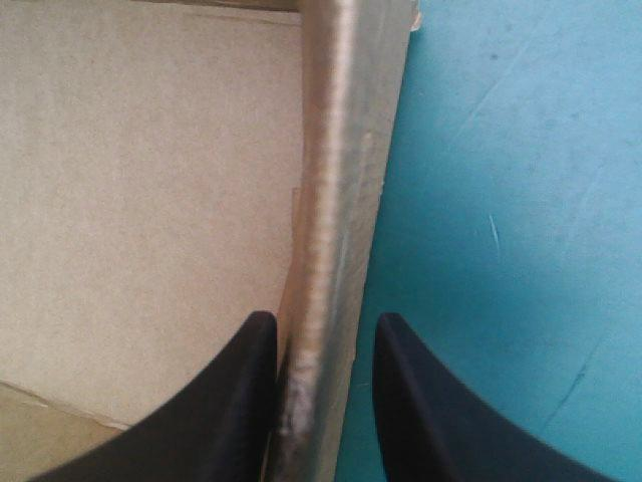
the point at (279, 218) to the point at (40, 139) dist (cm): 10.9
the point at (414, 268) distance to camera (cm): 17.6
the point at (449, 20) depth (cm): 16.2
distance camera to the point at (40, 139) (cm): 20.7
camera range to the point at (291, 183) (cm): 18.0
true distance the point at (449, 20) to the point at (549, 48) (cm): 3.2
